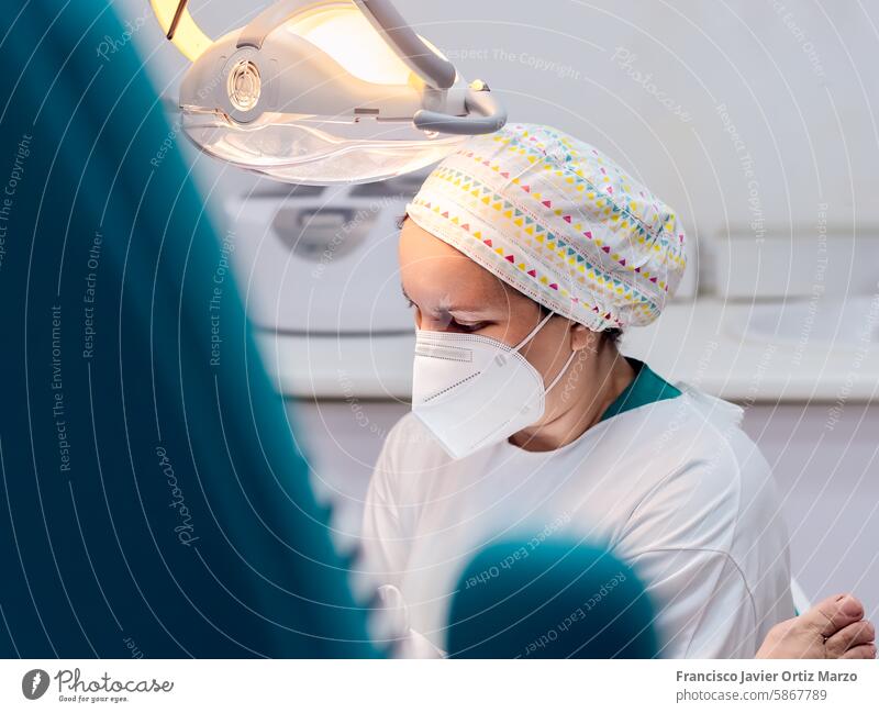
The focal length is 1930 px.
Q1. How far is the white medical tunic near column 607, row 499 from me, looking through this camera (cm)?
A1. about 183 cm

Q2. Find the distance between the woman near column 566, row 402 and the camera. Give it in cm.
A2. about 185 cm

Q3. What's the camera's distance to the white face mask near column 476, row 388 (cm)?
A3. about 181 cm

